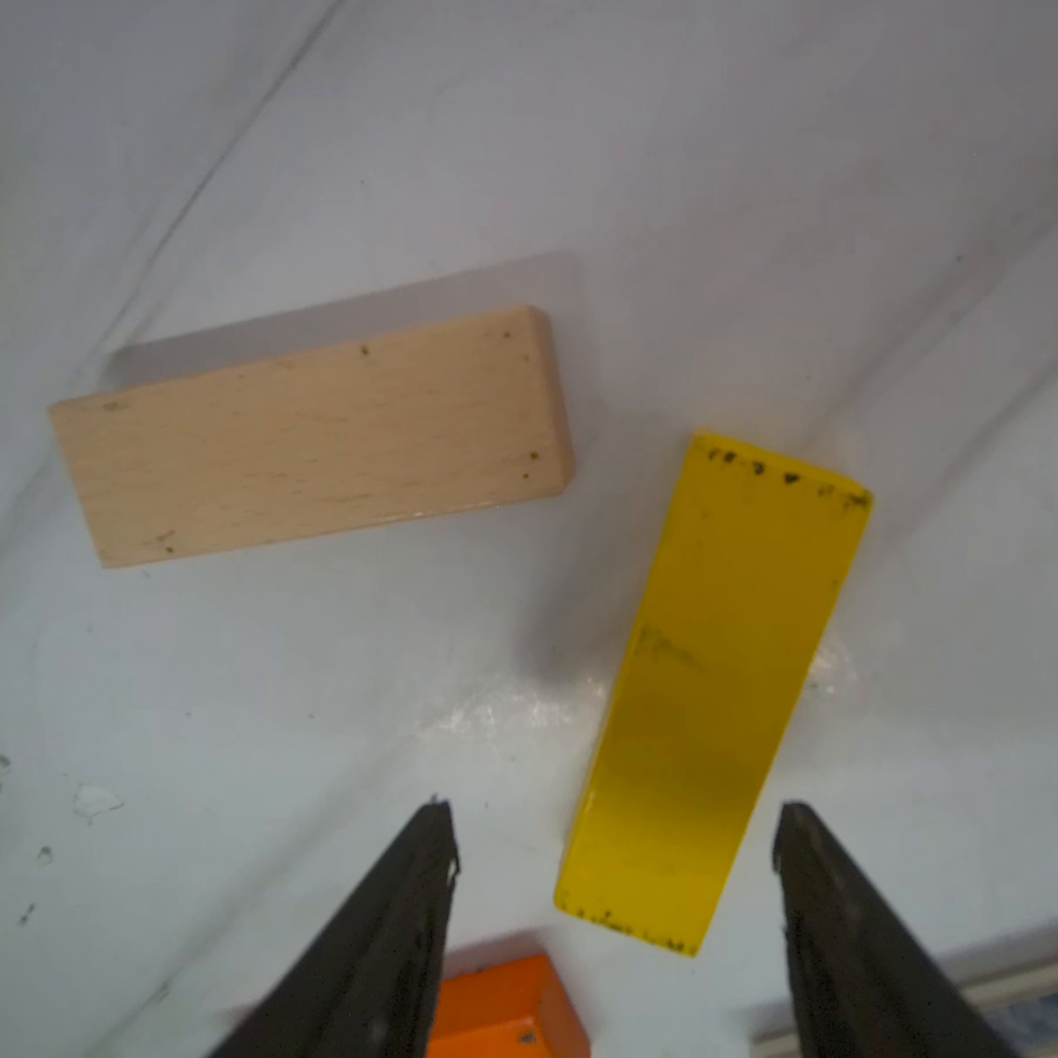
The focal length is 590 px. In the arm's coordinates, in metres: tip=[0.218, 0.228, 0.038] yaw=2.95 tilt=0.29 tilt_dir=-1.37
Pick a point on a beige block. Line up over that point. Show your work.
Beige block: pixel (315, 439)
Spot straight below the gripper: (621, 797)
Gap right in the picture ~ -0.053 m
Gap up in the picture ~ 0.059 m
Picture right, in the arm's axes = (cos(yaw), sin(yaw)) = (cos(2.95), sin(2.95)) = (-0.982, 0.190)
Picture up, in the arm's axes = (-sin(yaw), cos(yaw)) = (-0.190, -0.982)
Move = gap right * picture right + gap up * picture up = -0.053 * (-0.982, 0.190) + 0.059 * (-0.190, -0.982) = (0.041, -0.068) m
Target = tip + move = (0.218, 0.228) + (0.041, -0.068) = (0.259, 0.160) m
Length of the move = sqrt(0.041**2 + (-0.068)**2) = 0.079 m
Already lined up (within 0.02 m)? 0.079 >= 0.02, so no
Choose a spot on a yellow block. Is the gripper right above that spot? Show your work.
Yellow block: pixel (718, 677)
Spot straight below the gripper: (621, 797)
Gap right in the picture ~ 0.016 m
Gap up in the picture ~ 0.022 m
Picture right, in the arm's axes = (cos(yaw), sin(yaw)) = (cos(2.95), sin(2.95)) = (-0.982, 0.190)
Picture up, in the arm's axes = (-sin(yaw), cos(yaw)) = (-0.190, -0.982)
Move = gap right * picture right + gap up * picture up = 0.016 * (-0.982, 0.190) + 0.022 * (-0.190, -0.982) = (-0.020, -0.019) m
Target = tip + move = (0.218, 0.228) + (-0.020, -0.019) = (0.198, 0.209) m
Length of the move = sqrt((-0.020)**2 + (-0.019)**2) = 0.028 m
Lined up (within 0.02 m)? 0.028 >= 0.02, so no
